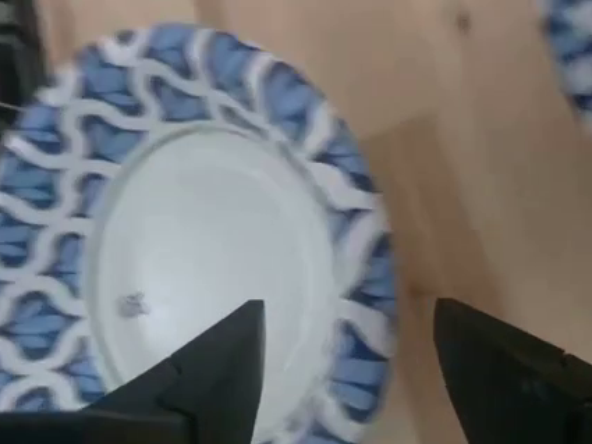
The blue-and-white patterned shallow bowl at <170, 81> has a depth from the camera of 15.8 centimeters.
Measured left/right from the fingertips, the blue-and-white patterned shallow bowl at <170, 81> sits 5.8 centimeters to the left.
